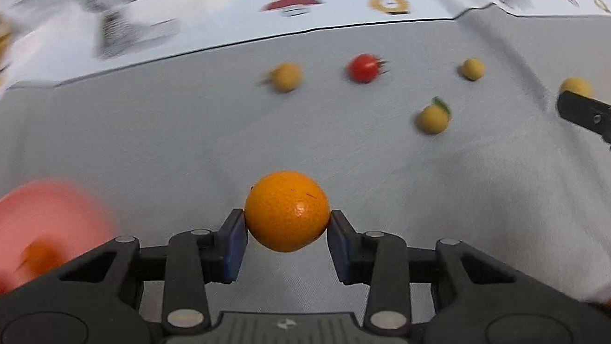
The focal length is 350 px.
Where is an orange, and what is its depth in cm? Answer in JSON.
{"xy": [286, 208], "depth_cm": 13.6}
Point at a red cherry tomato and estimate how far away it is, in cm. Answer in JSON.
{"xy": [363, 68], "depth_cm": 35.5}
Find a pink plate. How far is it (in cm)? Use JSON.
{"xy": [49, 210], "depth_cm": 25.9}
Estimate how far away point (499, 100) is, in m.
0.35
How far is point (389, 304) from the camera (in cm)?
6.5
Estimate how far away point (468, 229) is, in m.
0.26
